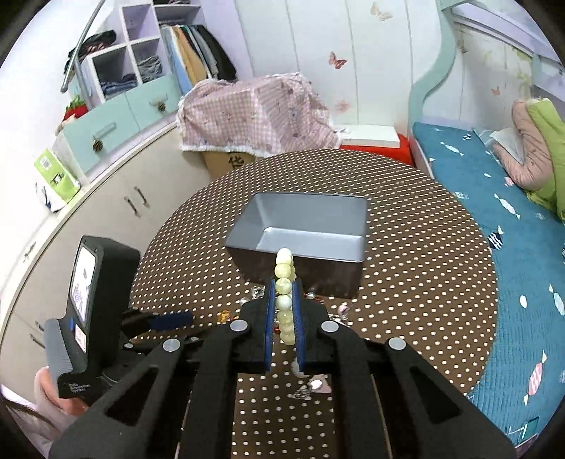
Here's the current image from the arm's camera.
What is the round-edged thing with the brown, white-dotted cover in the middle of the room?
It is a table covered with a brown polka-dot cloth.
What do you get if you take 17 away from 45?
Twenty-eight
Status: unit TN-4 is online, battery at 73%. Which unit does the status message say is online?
The unit that is online is TN-4.
Next: depth of the spot at (259, 81) minus depth of the grey box near (303, 230). No need to be exact. Reply in plain English.
The range offset of the spot at (259, 81) beyond the grey box near (303, 230) is 69cm.
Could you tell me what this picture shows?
A black gripper reaches over a brown polka-dot tablecloth with a grey open bin on it, in a room with pale cabinets, clothes on shelves and a blue patterned bed.
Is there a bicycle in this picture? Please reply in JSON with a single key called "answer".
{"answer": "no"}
